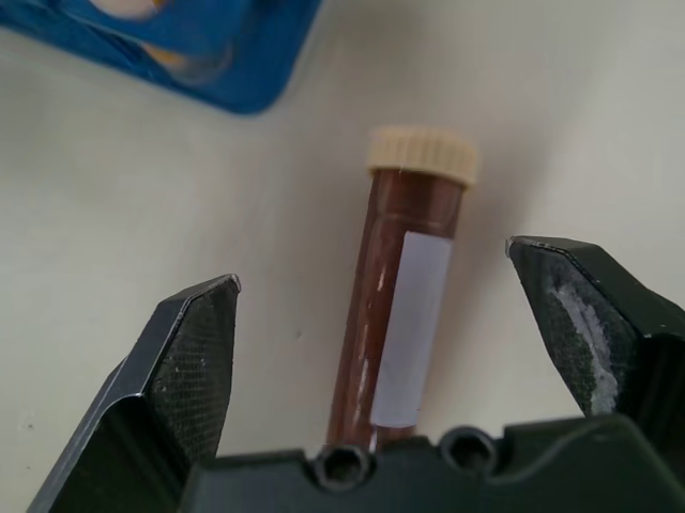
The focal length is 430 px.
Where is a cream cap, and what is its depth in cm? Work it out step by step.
Location: (424, 154)
Endpoints: (371, 145), (478, 161)
Size in the image = sqrt((478 - 371)^2 + (161 - 145)^2) = 108 px
Physical size ≈ 3.4 cm
Depth = focal length * physical size / size in the image = 430 * 3.4 / 108 = 13.5 cm
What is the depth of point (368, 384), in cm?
12.8
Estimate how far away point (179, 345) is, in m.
0.071
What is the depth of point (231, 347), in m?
0.097
